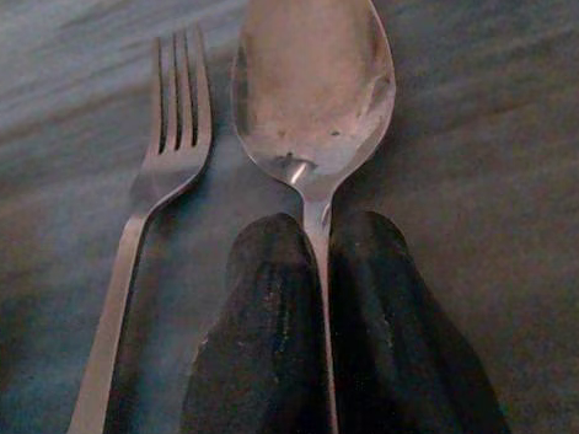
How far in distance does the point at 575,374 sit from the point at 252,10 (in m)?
0.105

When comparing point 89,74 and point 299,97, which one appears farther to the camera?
point 89,74

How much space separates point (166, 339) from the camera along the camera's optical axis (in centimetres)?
10.9

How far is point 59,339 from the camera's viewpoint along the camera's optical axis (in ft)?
0.394

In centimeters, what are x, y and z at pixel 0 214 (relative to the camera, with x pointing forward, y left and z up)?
(16.0, 9.5, 0.1)

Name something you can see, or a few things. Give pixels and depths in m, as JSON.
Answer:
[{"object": "unmarked spoon", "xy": [314, 73], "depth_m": 0.125}]

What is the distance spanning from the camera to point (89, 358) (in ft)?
0.350

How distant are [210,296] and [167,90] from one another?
8.1cm

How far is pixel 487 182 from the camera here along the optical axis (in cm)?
10.2

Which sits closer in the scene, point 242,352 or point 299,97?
point 242,352

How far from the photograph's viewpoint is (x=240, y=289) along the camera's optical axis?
7.4 cm

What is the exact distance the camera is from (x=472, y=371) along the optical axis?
0.068 m

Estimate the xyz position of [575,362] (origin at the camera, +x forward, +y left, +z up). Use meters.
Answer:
(0.079, -0.045, -0.023)

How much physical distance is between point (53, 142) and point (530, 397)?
0.163m

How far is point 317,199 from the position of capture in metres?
0.115

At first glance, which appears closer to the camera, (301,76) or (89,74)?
(301,76)

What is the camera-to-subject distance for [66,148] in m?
0.167

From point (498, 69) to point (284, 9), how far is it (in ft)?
0.177
